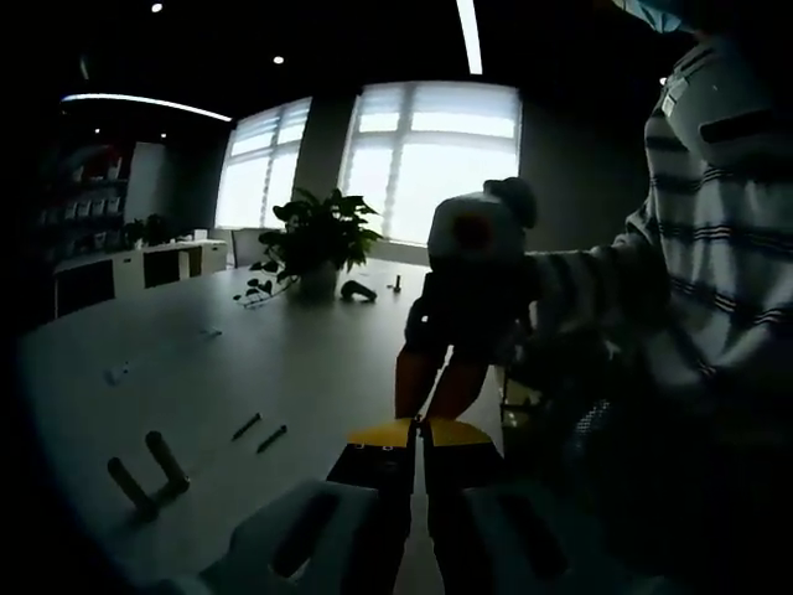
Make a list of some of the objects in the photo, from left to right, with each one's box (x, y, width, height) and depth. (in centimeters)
- white cabinet: [201, 242, 27, 33], 234.2 cm
- green potted plant: [247, 188, 135, 111], 76.7 cm
- black handheld tool: [341, 280, 36, 21], 85.8 cm

